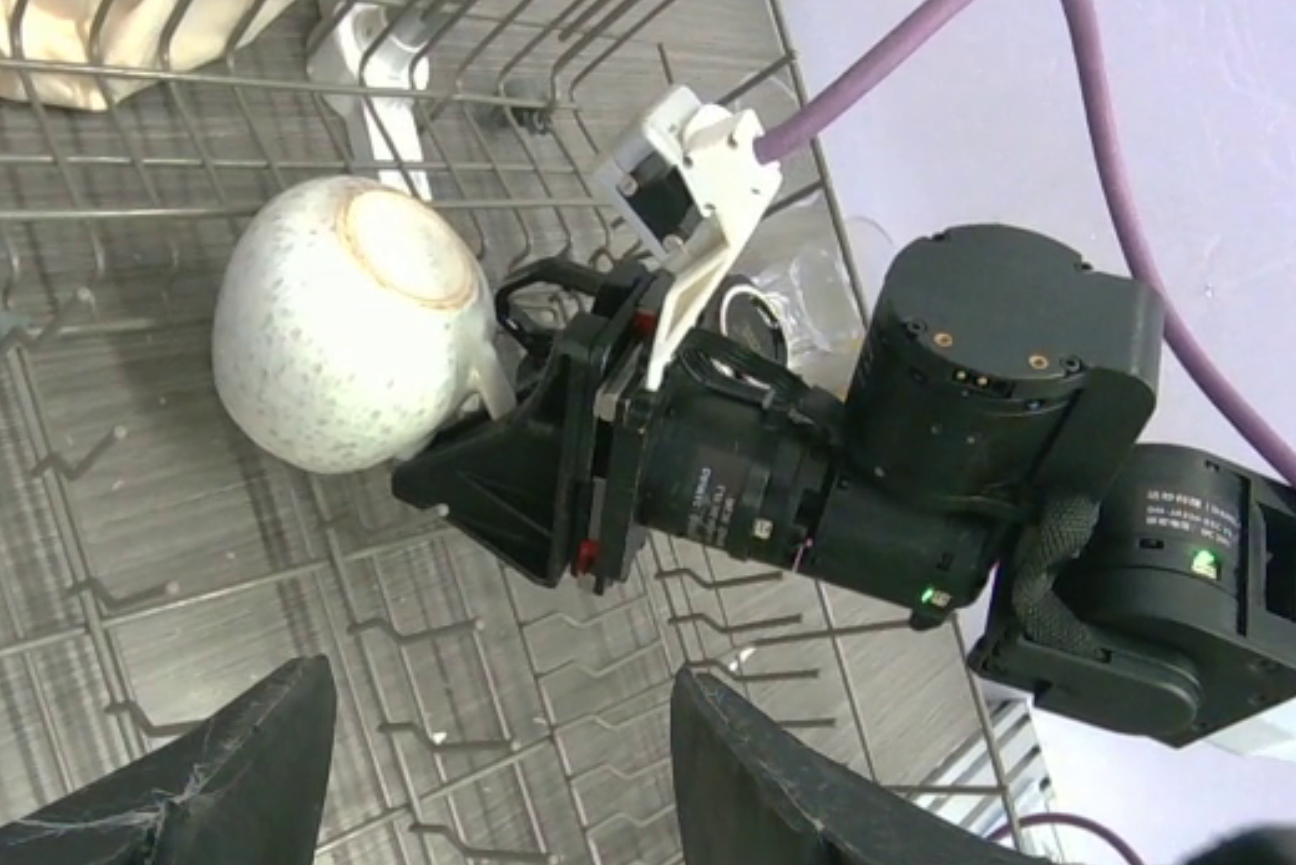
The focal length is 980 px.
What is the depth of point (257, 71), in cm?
45.9
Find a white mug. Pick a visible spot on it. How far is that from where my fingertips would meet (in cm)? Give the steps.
Where the fingertips would meet: pixel (499, 683), depth ≈ 14.9 cm
White mug: pixel (355, 325), depth ≈ 31.7 cm
Forward = object depth − fingertip depth = 31.7 − 14.9 = 16.8 cm
Right of the fingertips ≈ -5.0 cm
Down from the fingertips ≈ -9.7 cm
Straight-line distance = √(forward² + right² + down²) = √(16.8² + (-5.0)² + (-9.7)²) = 20.0 cm
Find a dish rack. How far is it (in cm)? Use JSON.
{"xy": [6, 549], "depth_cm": 36.2}
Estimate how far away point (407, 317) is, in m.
0.32
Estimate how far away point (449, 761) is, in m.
0.47
